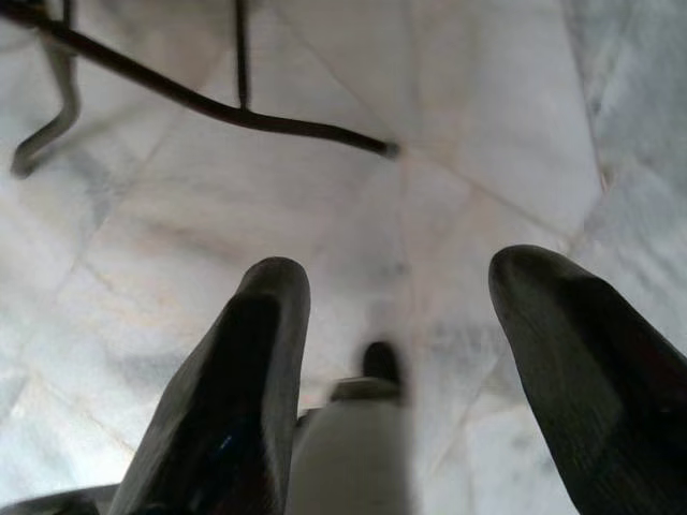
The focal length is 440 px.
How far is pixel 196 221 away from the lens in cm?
68.3

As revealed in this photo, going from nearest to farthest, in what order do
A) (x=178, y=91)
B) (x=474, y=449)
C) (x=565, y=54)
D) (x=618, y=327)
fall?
(x=618, y=327) < (x=178, y=91) < (x=474, y=449) < (x=565, y=54)

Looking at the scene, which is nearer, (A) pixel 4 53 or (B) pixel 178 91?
(B) pixel 178 91

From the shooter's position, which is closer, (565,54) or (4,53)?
(565,54)

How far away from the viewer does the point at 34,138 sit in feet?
1.95

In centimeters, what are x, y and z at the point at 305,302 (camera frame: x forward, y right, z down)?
(9.3, -0.9, 1.0)

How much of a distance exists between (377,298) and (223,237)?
0.26 meters

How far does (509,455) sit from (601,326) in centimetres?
64.0

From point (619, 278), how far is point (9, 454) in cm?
96.5

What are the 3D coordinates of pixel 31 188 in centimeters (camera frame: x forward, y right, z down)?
(71.6, -52.3, -11.1)

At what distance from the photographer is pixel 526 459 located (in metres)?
0.61

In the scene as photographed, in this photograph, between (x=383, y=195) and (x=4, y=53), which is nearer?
(x=383, y=195)

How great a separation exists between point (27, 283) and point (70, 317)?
0.10 metres

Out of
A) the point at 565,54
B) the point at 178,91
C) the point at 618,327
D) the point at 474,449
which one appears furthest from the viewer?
the point at 565,54

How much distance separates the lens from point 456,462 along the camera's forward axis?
615 millimetres

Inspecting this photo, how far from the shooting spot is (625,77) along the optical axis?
670 mm

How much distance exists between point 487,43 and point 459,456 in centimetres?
64.5

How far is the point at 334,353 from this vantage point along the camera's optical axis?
64.2cm

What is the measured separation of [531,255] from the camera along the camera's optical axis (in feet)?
0.30

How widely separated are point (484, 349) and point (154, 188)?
57.2 cm

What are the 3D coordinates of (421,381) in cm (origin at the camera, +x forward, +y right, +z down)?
(62.9, 11.1, 18.5)

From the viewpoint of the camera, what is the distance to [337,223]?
663mm

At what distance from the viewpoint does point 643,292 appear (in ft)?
2.06
